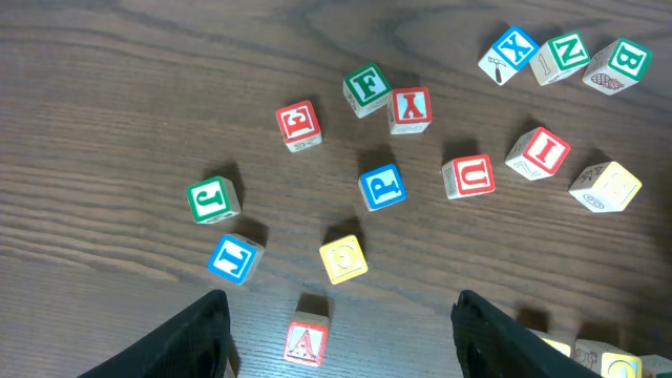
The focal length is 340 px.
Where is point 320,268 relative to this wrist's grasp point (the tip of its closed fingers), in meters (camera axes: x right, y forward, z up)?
(-0.014, 0.196, -0.033)

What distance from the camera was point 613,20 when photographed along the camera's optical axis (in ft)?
1.039

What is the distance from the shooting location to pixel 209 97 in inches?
12.14

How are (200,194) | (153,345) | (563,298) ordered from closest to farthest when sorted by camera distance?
(153,345), (200,194), (563,298)

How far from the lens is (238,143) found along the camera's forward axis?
303 millimetres

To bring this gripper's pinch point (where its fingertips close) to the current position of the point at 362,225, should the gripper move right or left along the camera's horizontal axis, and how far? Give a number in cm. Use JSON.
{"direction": "right", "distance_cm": 2.2}

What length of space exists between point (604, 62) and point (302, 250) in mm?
301

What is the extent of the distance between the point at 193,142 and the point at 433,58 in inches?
9.06

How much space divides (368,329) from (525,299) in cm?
13.6

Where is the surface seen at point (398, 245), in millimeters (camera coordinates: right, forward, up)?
(52, 293, -48)

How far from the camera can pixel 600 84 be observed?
301 millimetres

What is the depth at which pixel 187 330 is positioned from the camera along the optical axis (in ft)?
0.244

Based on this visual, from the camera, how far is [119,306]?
287mm

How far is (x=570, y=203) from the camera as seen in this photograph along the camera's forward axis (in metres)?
0.297

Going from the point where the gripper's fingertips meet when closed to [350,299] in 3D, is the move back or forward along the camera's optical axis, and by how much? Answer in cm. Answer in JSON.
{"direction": "forward", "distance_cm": 19.3}

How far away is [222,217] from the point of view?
0.282 m

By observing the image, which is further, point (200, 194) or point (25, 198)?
point (25, 198)

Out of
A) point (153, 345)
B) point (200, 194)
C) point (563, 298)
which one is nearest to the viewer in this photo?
point (153, 345)

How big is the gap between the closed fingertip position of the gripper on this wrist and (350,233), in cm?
20.0

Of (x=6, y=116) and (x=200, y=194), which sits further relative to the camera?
(x=6, y=116)

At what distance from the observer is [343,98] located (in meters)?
0.308

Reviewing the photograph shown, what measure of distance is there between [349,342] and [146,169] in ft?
0.760

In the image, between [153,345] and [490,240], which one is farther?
[490,240]

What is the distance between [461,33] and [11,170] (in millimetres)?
426

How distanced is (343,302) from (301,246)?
0.059 metres

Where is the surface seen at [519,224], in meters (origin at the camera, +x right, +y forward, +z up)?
(0.157, 0.295, -0.030)

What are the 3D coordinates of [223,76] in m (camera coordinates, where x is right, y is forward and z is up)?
(-0.105, 0.311, 0.104)
